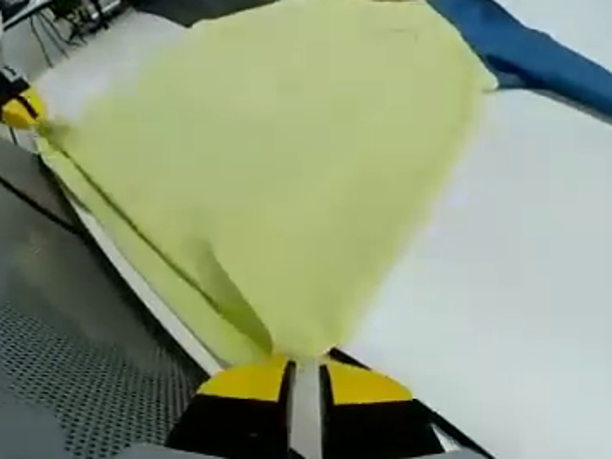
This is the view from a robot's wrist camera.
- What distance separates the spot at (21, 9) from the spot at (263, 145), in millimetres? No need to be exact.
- Roughly 845 mm
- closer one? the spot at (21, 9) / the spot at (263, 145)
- The spot at (263, 145)
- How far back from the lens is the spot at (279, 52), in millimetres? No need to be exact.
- Roughly 313 mm
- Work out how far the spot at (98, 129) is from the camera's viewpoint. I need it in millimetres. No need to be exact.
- Roughly 299 mm
